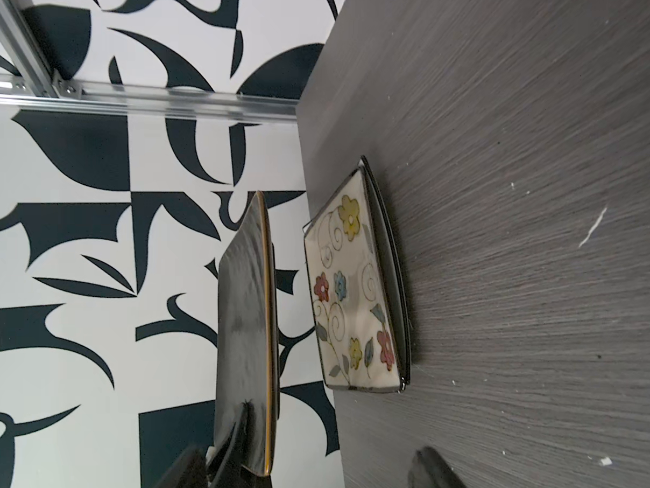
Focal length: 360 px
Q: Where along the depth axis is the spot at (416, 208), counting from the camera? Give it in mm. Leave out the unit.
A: 342
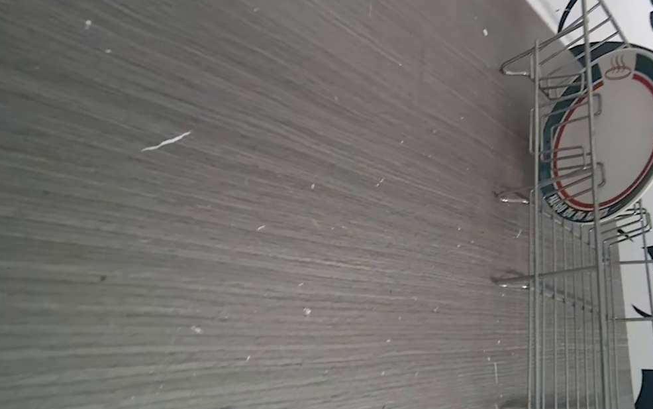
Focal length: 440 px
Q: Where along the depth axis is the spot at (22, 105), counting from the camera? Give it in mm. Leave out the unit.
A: 214
